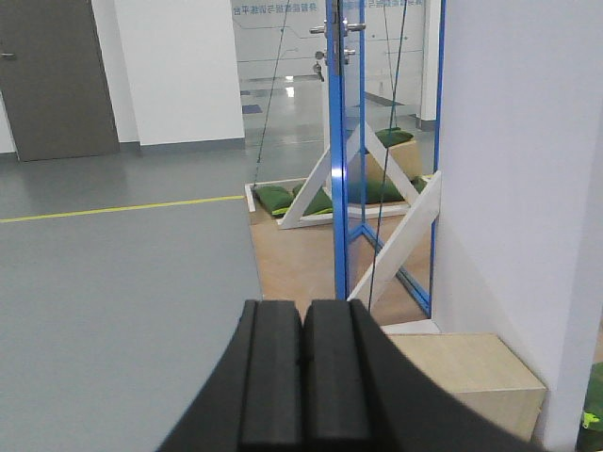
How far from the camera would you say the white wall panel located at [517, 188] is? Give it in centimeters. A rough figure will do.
Roughly 108 cm.
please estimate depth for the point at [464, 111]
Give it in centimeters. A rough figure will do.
Roughly 129 cm.
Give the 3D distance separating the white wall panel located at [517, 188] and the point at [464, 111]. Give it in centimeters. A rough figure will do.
Roughly 31 cm.
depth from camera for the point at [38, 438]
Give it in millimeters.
Roughly 1324 mm.
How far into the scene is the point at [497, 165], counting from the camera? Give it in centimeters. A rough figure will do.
Roughly 115 cm.
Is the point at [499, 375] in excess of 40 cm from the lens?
Yep.
